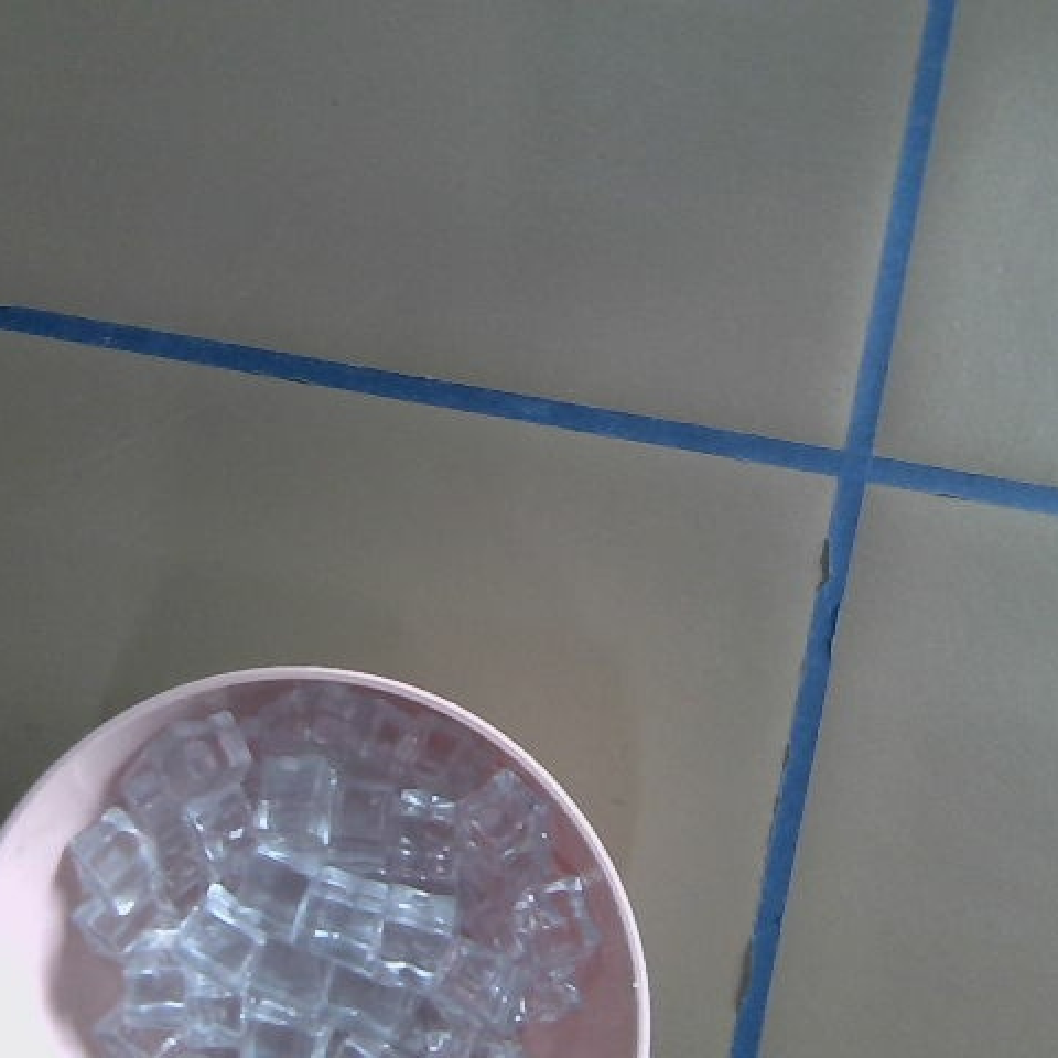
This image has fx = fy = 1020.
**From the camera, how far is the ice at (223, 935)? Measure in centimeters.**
32.5 centimeters

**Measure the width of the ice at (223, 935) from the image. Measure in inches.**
0.9 inches

